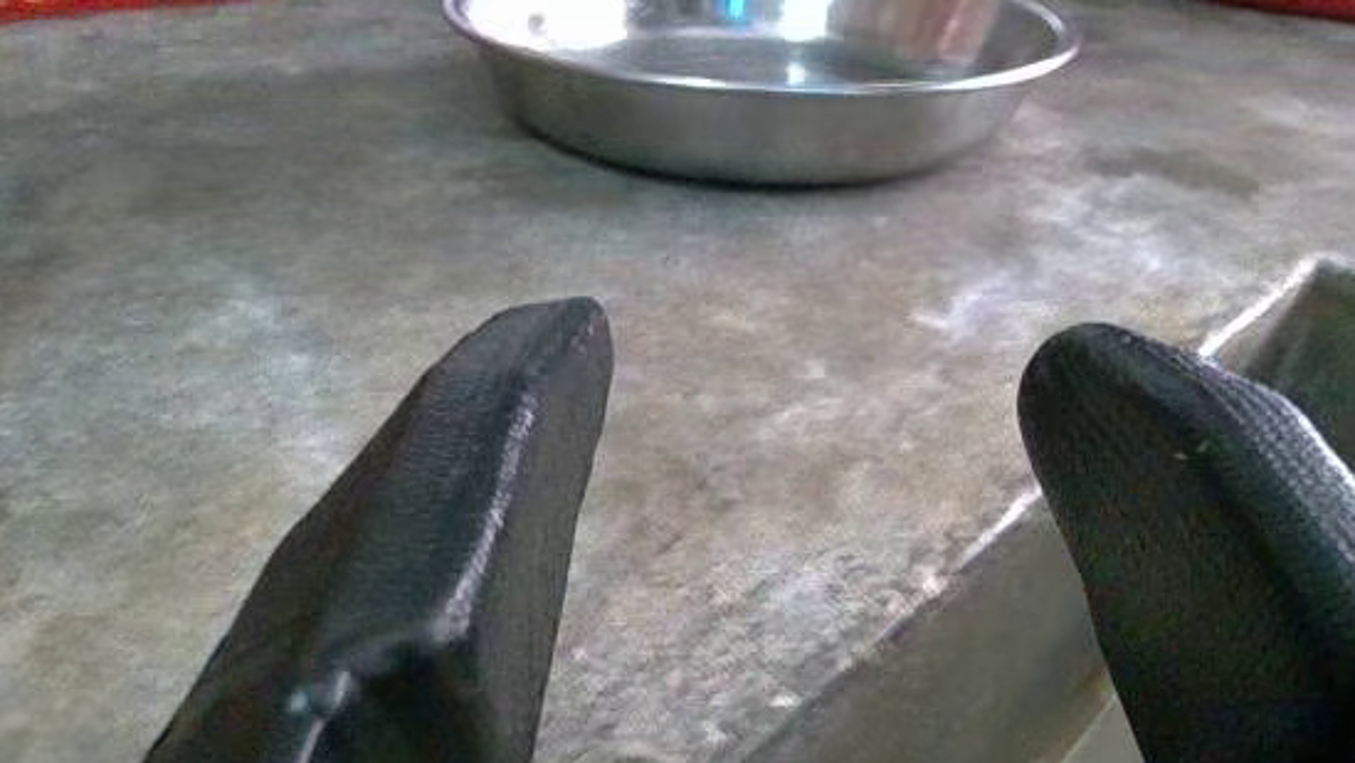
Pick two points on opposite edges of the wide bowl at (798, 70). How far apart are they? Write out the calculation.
Real span: about 12.6 cm
Edge pixels: (484, 52), (1028, 84)
Apparent span = sqrt((1028 - 484)^2 + (84 - 52)^2) = 545 px
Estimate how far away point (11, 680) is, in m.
0.101
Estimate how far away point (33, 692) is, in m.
0.100
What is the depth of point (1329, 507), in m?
0.064
